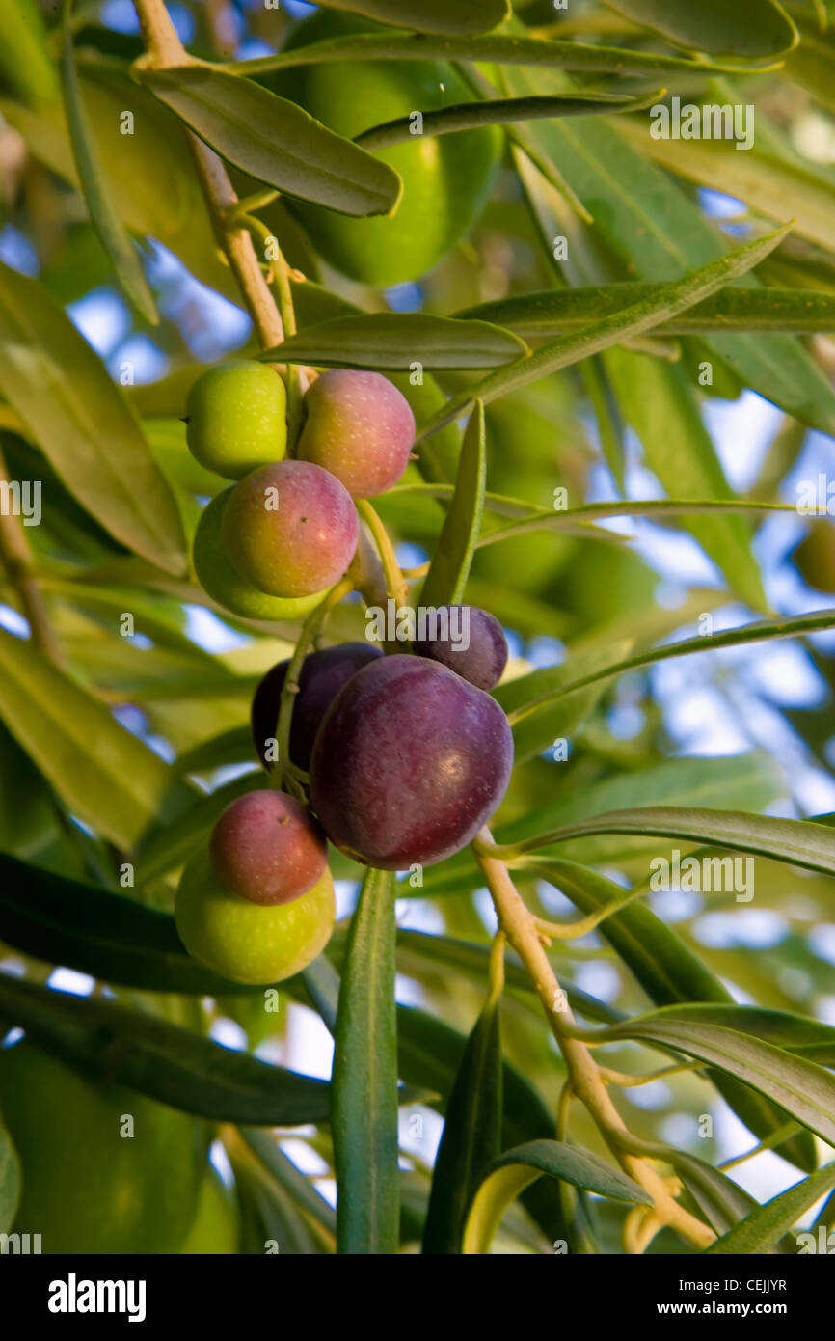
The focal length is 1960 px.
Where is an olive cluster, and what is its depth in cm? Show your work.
Pixel: (347, 700)
Edges: (315, 384), (326, 942)
Span in the image = √((326 - 315)² + (942 - 384)²) = 558 px
Actual span ≈ 5.3 cm
Distance from the camera = focal length · actual span / span in the image = 1960 · 5.3 / 558 = 18.6 cm
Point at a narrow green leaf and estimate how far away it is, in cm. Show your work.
Pixel: (483, 54)
Edges: (229, 62), (772, 66)
Span in the image = √((772 - 229)² + (66 - 62)²) = 543 px
Actual span ≈ 5.8 cm
Distance from the camera = focal length · actual span / span in the image = 1960 · 5.8 / 543 = 20.9 cm
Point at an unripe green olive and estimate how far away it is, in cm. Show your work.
Pixel: (251, 927)
Edges: (175, 912), (327, 942)
Span in the image = √((327 - 175)² + (942 - 912)²) = 155 px
Actual span ≈ 1.5 cm
Distance from the camera = focal length · actual span / span in the image = 1960 · 1.5 / 155 = 19.0 cm
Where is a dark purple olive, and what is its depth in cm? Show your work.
Pixel: (408, 763)
Edges: (354, 857), (459, 677)
Span in the image = √((459 - 354)² + (857 - 677)²) = 208 px
Actual span ≈ 1.9 cm
Distance from the camera = focal length · actual span / span in the image = 1960 · 1.9 / 208 = 17.9 cm
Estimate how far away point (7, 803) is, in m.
0.284
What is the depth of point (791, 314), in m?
0.214
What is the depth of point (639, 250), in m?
0.271
